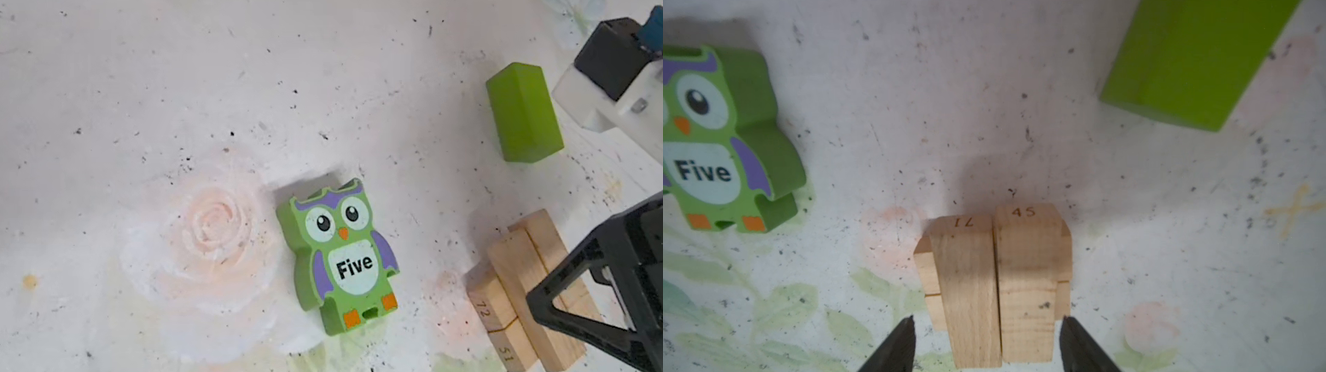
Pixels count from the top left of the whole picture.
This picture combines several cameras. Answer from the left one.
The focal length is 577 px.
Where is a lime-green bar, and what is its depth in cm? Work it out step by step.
Pixel: (522, 115)
Endpoints: (509, 64), (536, 161)
Size in the image = sqrt((536 - 509)^2 + (161 - 64)^2) = 101 px
Actual size ≈ 6.7 cm
Depth = focal length * actual size / size in the image = 577 * 6.7 / 101 = 38.3 cm
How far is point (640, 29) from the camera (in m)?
0.28
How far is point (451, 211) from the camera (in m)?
0.37
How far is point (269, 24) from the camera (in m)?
0.36
